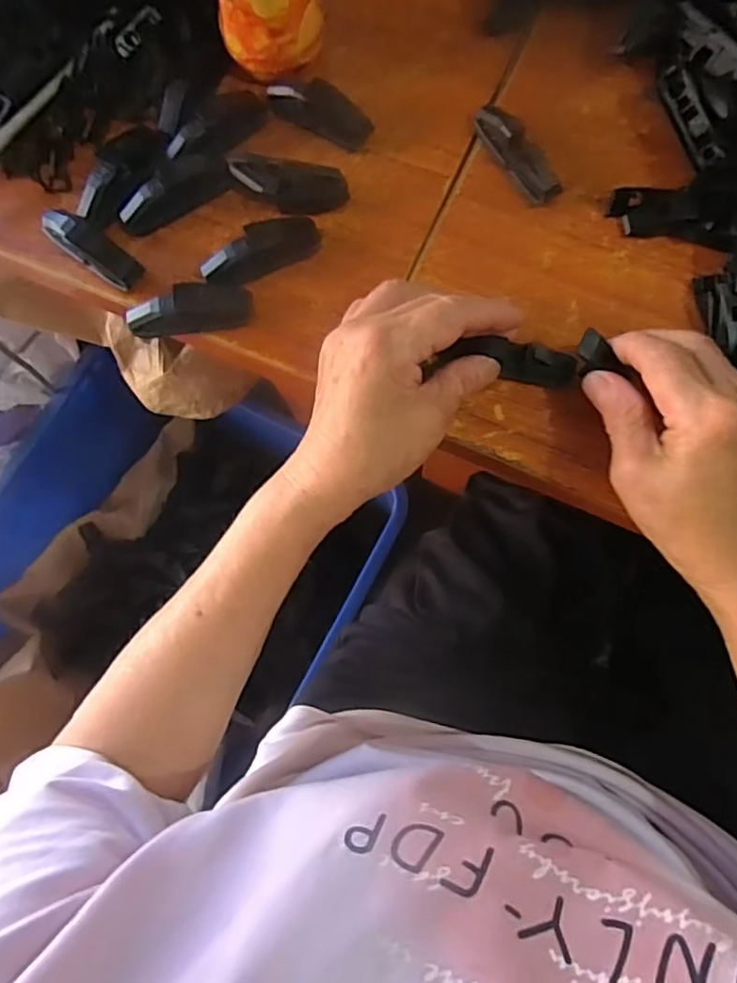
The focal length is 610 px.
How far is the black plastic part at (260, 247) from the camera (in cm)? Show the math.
Edge pixels: (200, 274), (316, 225)
True size ≈ 7.7 cm
Size in pixels = √((316 − 200)² + (274 − 225)²) = 126 px
Depth = focal length × true size / size in pixels = 610 × 7.7 / 126 = 37.3 cm
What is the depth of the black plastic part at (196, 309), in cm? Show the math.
Edge pixels: (124, 315), (252, 301)
True size ≈ 7.6 cm
Size in pixels = √((252 − 124)² + (315 − 301)²) = 129 px
Depth = focal length × true size / size in pixels = 610 × 7.6 / 129 = 35.9 cm
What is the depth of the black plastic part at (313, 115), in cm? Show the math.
Edge pixels: (269, 85), (371, 136)
True size ≈ 7.3 cm
Size in pixels = √((371 − 269)² + (136 − 85)²) = 114 px
Depth = focal length × true size / size in pixels = 610 × 7.3 / 114 = 39.1 cm
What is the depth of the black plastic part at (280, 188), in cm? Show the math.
Edge pixels: (231, 177), (349, 196)
True size ≈ 7.4 cm
Size in pixels = √((349 − 231)² + (196 − 177)²) = 120 px
Depth = focal length × true size / size in pixels = 610 × 7.4 / 120 = 37.6 cm
